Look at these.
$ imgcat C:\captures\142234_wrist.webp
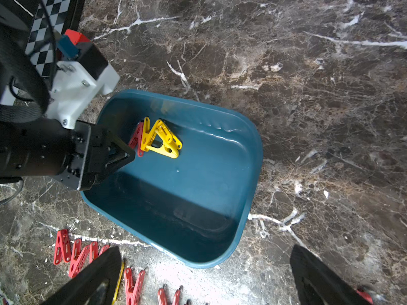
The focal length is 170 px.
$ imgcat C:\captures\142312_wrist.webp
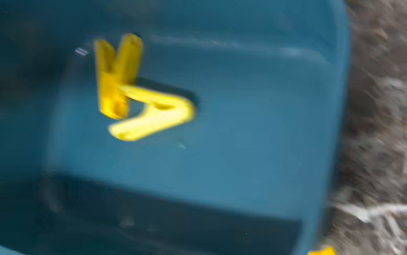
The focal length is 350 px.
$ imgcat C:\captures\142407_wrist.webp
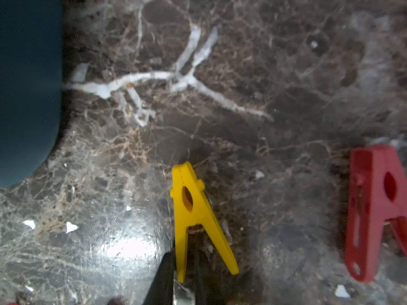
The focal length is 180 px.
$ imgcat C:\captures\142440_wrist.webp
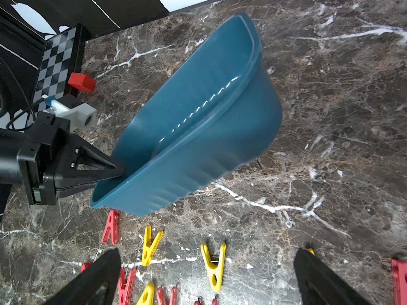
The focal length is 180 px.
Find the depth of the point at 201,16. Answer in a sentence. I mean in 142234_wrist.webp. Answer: The distance from the camera to the point at 201,16 is 32.2 centimeters.
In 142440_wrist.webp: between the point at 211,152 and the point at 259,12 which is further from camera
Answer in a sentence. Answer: Between the point at 211,152 and the point at 259,12, the greater distance from the camera belongs to the point at 259,12.
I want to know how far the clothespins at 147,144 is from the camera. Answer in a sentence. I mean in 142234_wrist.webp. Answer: The clothespins at 147,144 have a depth from the camera of 28.5 centimeters.
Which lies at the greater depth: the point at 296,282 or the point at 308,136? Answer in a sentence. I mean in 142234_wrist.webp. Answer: Looking at the point at 296,282 and the point at 308,136, the one further back is the point at 308,136.
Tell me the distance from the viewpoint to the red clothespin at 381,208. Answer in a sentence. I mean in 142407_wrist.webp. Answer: The red clothespin at 381,208 is at a depth of 8.3 centimeters.
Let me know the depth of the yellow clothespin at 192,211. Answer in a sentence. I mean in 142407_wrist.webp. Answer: The yellow clothespin at 192,211 is at a depth of 8.4 centimeters.
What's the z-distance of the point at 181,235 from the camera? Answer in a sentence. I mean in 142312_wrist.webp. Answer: Looking through the camera, the point at 181,235 is about 24.2 centimeters away.
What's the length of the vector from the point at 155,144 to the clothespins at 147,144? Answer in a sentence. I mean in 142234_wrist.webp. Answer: The real-world distance between the point at 155,144 and the clothespins at 147,144 is approximately 1.3 centimeters.
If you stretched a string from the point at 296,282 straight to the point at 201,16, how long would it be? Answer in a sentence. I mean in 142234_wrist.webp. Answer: A string stretched from the point at 296,282 to the point at 201,16 would measure 38.3 centimeters.
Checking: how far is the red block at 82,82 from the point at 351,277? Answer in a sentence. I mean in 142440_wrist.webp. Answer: The distance of the red block at 82,82 from the point at 351,277 is about 59.2 centimeters.
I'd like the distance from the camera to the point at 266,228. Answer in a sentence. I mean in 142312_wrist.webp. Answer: The point at 266,228 has a depth from the camera of 21.2 centimeters.
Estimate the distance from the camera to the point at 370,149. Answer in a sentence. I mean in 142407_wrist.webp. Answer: Looking through the camera, the point at 370,149 is about 8.4 centimeters away.
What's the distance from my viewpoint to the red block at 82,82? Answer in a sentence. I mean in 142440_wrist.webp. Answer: The depth of the red block at 82,82 is 42.8 centimeters.
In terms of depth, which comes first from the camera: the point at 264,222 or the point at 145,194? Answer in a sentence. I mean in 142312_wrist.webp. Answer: In the comparison between the point at 264,222 and the point at 145,194, the closer to the camera is the point at 264,222.
